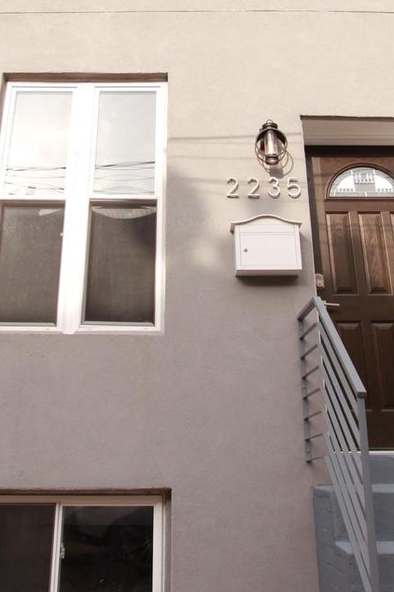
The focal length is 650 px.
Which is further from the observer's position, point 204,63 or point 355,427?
point 204,63

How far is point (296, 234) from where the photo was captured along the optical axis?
14.4ft

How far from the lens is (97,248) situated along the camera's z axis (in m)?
4.60

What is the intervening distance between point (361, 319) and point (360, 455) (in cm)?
191

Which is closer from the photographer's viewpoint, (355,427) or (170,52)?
(355,427)

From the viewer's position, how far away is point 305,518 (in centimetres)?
408

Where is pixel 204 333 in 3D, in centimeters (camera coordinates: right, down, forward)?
(5, 21, 432)

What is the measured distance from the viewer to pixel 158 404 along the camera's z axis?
4.20 meters

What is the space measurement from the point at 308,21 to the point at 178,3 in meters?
1.04

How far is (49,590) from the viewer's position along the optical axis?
4174 millimetres

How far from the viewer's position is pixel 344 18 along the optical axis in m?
4.88

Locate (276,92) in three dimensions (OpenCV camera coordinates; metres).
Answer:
(0.60, -1.54, 4.71)

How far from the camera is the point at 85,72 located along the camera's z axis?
474cm

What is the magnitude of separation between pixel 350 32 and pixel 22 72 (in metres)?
2.57

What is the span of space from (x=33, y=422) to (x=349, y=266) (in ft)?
7.86

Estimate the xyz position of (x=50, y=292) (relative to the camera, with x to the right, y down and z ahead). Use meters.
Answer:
(-1.01, -0.05, 4.53)

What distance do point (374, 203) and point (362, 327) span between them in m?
0.94

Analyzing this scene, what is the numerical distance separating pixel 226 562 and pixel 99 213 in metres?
2.34

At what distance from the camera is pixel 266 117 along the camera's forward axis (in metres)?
4.68

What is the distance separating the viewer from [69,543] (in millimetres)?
4225

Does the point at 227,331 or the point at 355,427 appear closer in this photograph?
the point at 355,427
